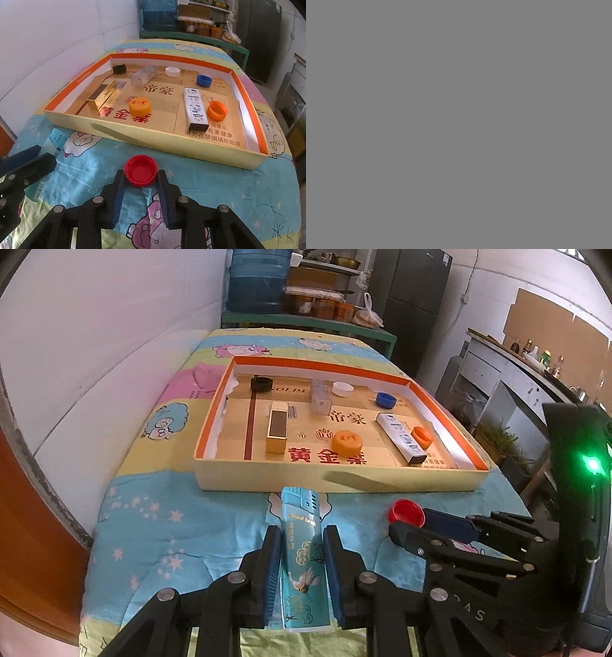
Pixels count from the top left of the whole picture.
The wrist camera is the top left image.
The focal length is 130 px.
[request] Can you tell me which is farther away, the point at <166, 206> or the teal lighter at <54, 146>?
[reply] teal lighter at <54, 146>
[request] Depth-wise, how much farther is the point at <236, 69> than the red cap at <141, 173>? In centimetres, please.
[reply] 23.1
[request] Is the point at <106, 68> at a shallower depth than the point at <199, 36>?
[reply] yes
